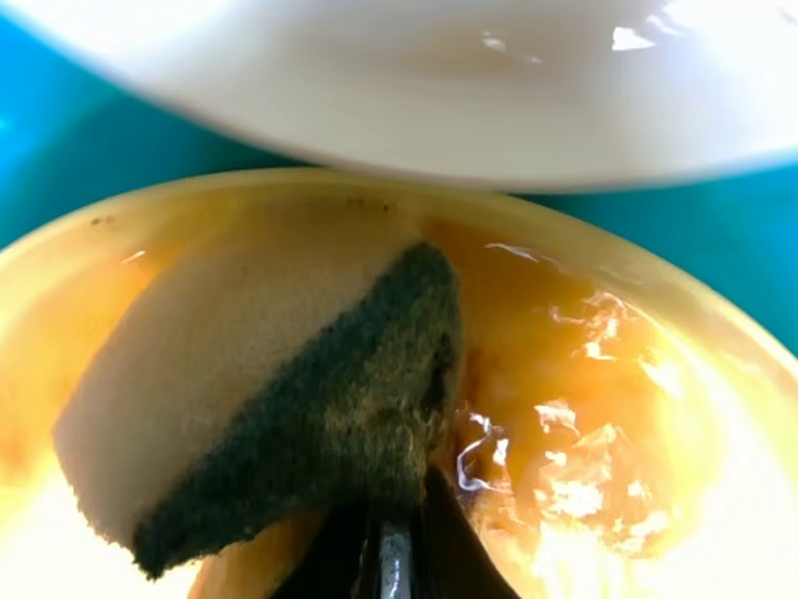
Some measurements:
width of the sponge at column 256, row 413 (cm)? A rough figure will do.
It's about 5 cm across.
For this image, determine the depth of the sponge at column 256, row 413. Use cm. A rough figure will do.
About 9 cm.
